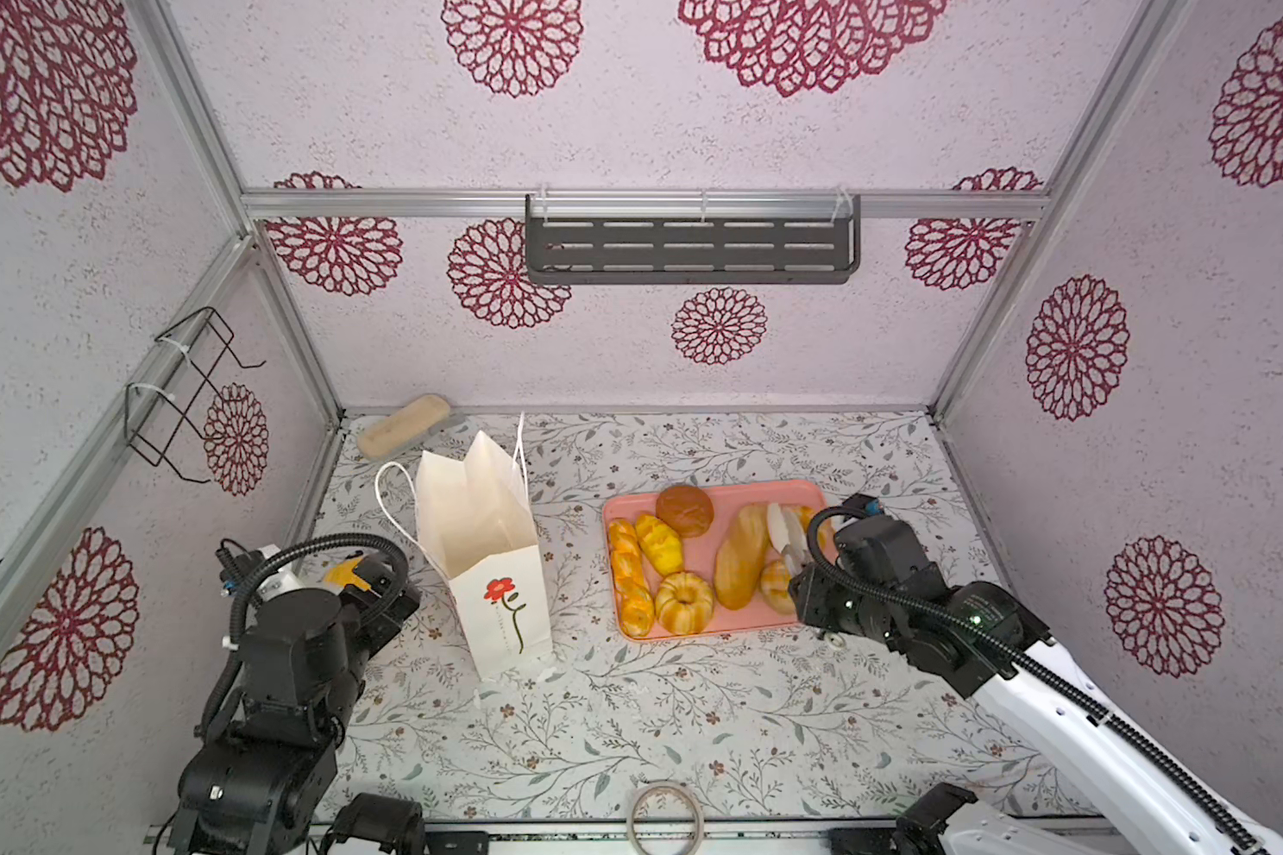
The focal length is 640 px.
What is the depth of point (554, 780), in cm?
82.4
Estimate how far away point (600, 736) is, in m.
0.856
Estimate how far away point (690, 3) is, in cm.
77.0
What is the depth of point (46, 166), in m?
0.639
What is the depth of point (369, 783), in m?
0.827
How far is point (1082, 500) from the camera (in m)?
0.945
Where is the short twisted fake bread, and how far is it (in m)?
(662, 543), 1.006 m
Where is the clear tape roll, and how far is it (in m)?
(697, 808), 0.780 m
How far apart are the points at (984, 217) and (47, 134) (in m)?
1.191
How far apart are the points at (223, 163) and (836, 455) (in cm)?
106.8
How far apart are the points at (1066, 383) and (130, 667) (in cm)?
131.6
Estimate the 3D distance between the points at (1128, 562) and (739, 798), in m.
0.599
